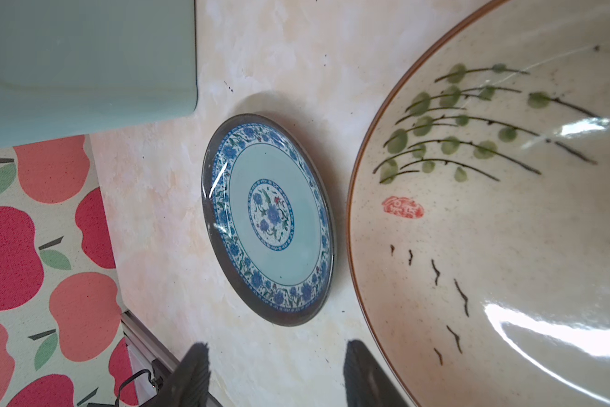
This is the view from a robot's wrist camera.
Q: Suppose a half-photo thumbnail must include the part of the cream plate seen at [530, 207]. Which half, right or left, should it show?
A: right
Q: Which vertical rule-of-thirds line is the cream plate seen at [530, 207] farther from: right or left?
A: left
